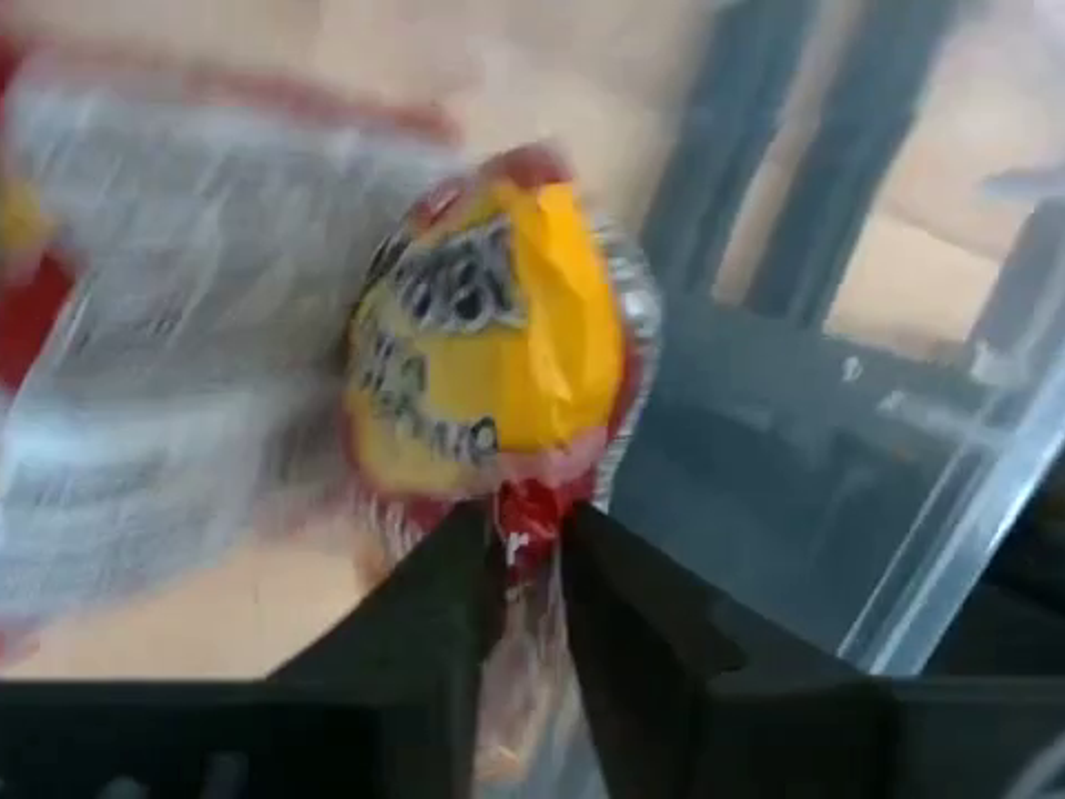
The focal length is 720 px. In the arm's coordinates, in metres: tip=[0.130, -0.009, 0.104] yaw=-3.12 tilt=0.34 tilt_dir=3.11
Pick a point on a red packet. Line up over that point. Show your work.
Red packet: pixel (489, 354)
Spot straight below the gripper: (365, 326)
Offset right in the picture ≈ -0.006 m (measured parallel to the ground, though from here the point appears right of the landing spot)
Offset up in the picture ≈ 0.027 m (measured parallel to the ground, though from here the point appears below the landing spot)
Picture right, in the arm's axes = (cos(yaw), sin(yaw)) = (cos(-3.12), sin(-3.12)) = (-1.000, -0.022)
Picture up, in the arm's axes = (-sin(yaw), cos(yaw)) = (0.022, -1.000)
Move = offset right × picture right + offset up × picture up = -0.006 × (-1.000, -0.022) + 0.027 × (0.022, -1.000) = (0.007, -0.027) m
Target = tip + move = (0.130, -0.009) + (0.007, -0.027) = (0.137, -0.036) m
Length of the move = √(0.007² + (-0.027)²) = 0.028 m
Lined up to begin with (within 0.02 m)? 0.028 ≥ 0.02, so no
